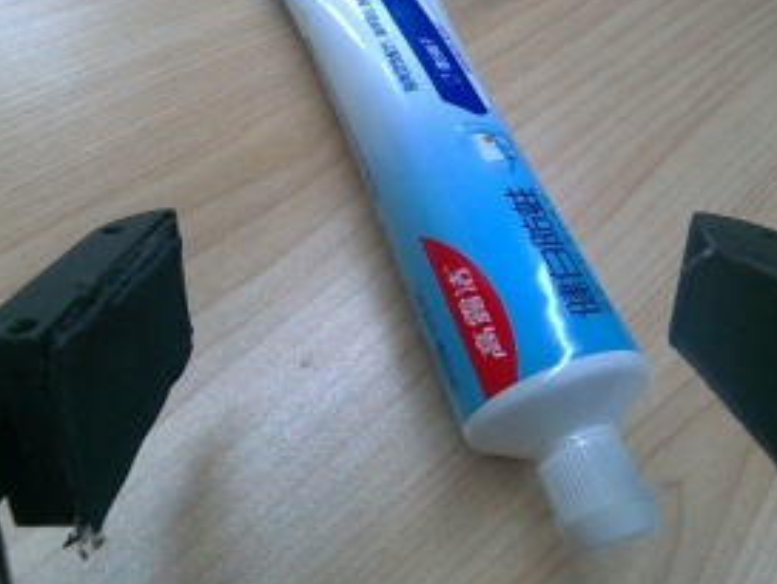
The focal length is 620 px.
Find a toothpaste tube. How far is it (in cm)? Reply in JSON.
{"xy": [542, 363], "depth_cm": 10.8}
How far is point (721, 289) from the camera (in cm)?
8.5
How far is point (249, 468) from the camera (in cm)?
12.6
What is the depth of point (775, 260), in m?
0.08
